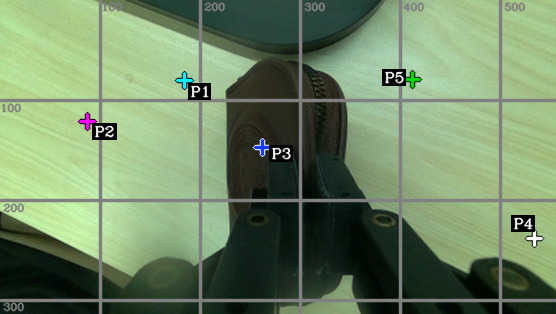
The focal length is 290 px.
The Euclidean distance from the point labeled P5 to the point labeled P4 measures fourteen centimetres.
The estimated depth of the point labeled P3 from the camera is twelve centimetres.
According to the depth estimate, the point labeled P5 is nineteen centimetres from the camera.
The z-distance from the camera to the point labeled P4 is nineteen centimetres.
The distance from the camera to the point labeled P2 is twenty-two centimetres.
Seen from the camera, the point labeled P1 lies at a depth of twenty-one centimetres.
